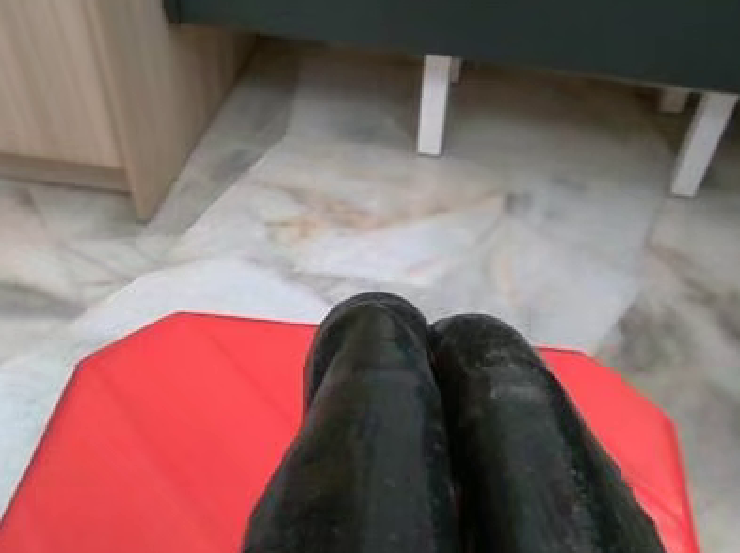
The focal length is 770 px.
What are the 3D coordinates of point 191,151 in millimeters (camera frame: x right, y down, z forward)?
(-270, -186, 1147)

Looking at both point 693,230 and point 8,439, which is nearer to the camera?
point 8,439

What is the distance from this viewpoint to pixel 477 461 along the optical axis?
0.064 m

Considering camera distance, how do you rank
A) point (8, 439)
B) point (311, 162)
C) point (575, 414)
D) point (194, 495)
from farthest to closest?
point (311, 162) > point (8, 439) > point (194, 495) > point (575, 414)

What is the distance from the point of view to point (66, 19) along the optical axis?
85.2 centimetres

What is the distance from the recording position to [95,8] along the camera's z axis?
84.5 cm

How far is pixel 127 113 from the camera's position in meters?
0.940

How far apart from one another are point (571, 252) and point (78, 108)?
0.661 meters

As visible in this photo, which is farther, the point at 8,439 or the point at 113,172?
the point at 113,172

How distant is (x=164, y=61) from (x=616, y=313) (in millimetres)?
677

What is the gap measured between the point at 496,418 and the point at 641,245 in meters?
1.052

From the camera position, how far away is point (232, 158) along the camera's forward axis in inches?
45.73

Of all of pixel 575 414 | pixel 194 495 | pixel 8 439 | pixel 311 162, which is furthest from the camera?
pixel 311 162

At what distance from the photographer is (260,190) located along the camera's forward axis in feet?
3.634

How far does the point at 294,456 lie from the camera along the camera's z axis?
6.3 centimetres

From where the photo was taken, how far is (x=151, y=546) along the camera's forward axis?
265 mm

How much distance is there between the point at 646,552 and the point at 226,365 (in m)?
0.284

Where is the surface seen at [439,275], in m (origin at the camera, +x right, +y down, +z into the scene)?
(0.090, 0.000, 0.991)

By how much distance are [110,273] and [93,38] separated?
0.931 ft

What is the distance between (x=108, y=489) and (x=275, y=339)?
97 mm

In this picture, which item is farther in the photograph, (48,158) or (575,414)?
(48,158)

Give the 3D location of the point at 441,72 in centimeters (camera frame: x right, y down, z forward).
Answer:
(10.0, -28.8, 108.8)

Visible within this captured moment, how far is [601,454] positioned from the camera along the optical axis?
0.067 meters
